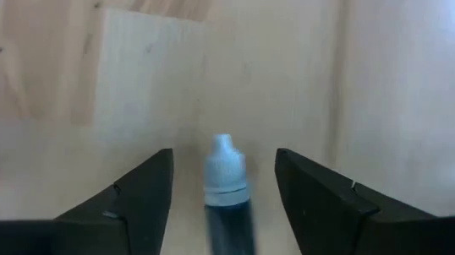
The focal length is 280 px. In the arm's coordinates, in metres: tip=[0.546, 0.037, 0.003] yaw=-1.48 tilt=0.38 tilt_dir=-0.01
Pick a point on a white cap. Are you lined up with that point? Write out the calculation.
White cap: at (226, 203)
Spot straight below the gripper: (231, 164)
Error right in the image ≈ -0.003 m
Error up in the image ≈ -0.013 m
Image right, in the arm's axes = (cos(yaw), sin(yaw)) = (cos(-1.48), sin(-1.48)) = (0.091, -0.996)
Image up, in the arm's axes = (-sin(yaw), cos(yaw)) = (0.996, 0.091)
Move = error right × image right + error up × image up = -0.003 × (0.091, -0.996) + (-0.013) × (0.996, 0.091) = (-0.013, 0.002) m
New position = tip + move = (0.546, 0.037) + (-0.013, 0.002) = (0.533, 0.039) m
Length of the move = √((-0.013)² + 0.002²) = 0.013 m
Lined up (within 0.02 m)? 0.013 < 0.02, so yes
